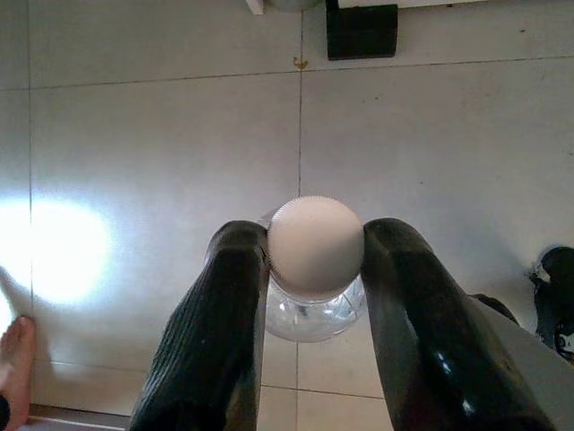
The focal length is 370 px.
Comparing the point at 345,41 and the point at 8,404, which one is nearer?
the point at 345,41

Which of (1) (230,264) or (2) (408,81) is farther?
(2) (408,81)

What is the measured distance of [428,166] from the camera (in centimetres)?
59.6

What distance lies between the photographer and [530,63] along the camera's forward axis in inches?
22.32

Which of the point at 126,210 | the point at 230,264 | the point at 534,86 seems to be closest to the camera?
the point at 230,264

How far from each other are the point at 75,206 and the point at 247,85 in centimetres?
42.5

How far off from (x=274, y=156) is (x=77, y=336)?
0.554 meters

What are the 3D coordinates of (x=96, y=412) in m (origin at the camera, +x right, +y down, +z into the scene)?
(-0.409, 0.415, 0.762)

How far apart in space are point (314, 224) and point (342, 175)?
0.536 m

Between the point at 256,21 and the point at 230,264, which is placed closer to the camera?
the point at 230,264

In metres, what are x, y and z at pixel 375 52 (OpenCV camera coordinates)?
(0.137, -0.264, 0.592)

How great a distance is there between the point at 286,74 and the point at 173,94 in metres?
0.216

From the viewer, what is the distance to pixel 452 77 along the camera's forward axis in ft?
1.921

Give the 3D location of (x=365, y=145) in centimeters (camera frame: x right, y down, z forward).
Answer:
(12.5, -11.7, 61.2)

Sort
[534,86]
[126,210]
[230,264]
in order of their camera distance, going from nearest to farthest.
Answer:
1. [230,264]
2. [534,86]
3. [126,210]

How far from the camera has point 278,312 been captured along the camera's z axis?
0.117 m

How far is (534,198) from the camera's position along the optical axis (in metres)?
0.574

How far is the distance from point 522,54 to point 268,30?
0.413 m

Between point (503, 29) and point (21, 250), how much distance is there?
99.2 cm

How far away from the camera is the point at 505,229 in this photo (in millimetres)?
583

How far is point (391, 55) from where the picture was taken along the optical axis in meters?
0.594

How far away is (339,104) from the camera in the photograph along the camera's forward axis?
0.618 metres

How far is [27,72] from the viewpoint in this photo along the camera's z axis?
0.746 meters
